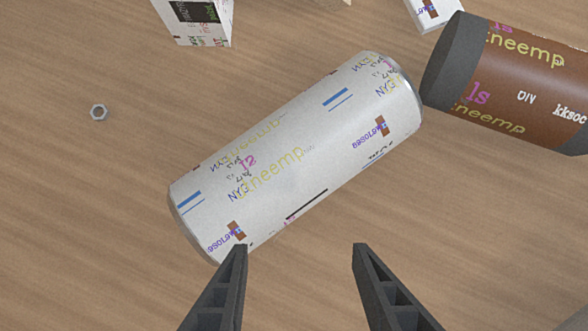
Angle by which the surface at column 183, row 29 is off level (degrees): 90
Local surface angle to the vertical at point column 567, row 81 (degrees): 83
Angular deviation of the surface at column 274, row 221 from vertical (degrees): 33
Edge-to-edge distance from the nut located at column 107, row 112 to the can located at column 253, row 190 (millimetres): 69
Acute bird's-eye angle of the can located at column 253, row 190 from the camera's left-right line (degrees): 36
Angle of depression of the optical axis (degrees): 81
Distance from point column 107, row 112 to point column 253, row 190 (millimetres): 119
